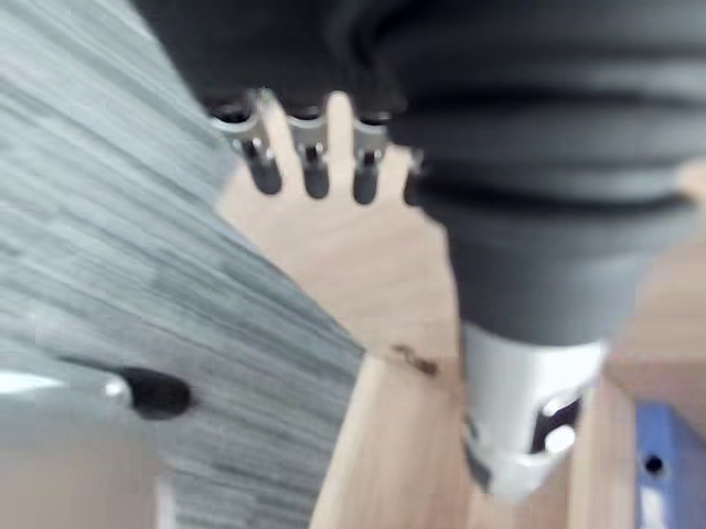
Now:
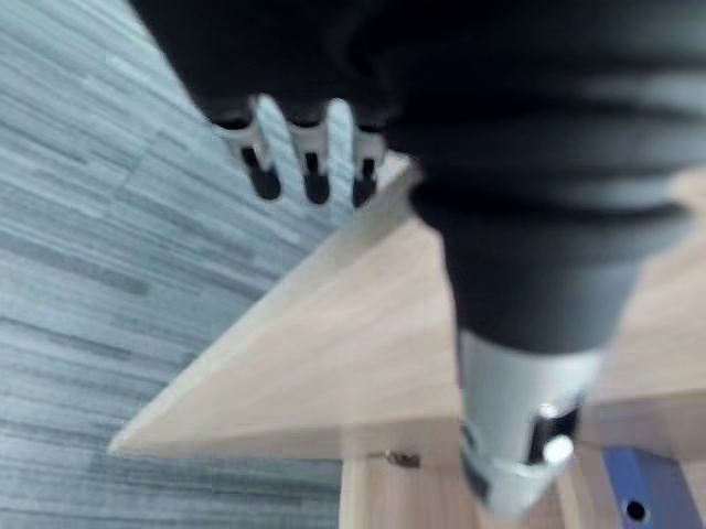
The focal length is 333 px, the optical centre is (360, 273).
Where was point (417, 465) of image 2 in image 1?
[433, 373]
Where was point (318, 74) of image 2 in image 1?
on the gripper
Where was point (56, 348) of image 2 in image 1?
[140, 175]
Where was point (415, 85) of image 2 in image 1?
on the gripper
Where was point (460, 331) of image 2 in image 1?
on the gripper
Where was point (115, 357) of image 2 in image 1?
[186, 199]
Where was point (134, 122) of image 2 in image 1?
out of view
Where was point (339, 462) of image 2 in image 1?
[358, 353]
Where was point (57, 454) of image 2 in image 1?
[129, 261]
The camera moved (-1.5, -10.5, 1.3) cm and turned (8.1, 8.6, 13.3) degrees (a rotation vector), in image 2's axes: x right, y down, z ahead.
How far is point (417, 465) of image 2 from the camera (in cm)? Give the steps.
Same point in image 1: (433, 373)
Lens distortion: small
Corrected for the turn = (433, 373) rotated by (-8.1, -8.6, -13.3) degrees = (411, 408)
Disparity in y = 408 - 465 = -57 px
Pixels from centre = 408 - 273 = 135 px
Depth = (focal length * move down - pixels from centre * move ahead) / disparity = (333 * (-10.5) - 135 * 1.3) / (-57) = (-3496.5 - 175.5) / (-57) = -3672 / (-57) = 64.4 cm
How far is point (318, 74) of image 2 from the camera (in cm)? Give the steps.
Same point in image 1: it moves with the camera, so can't triangulate
Estimated depth ~ 6.5 cm
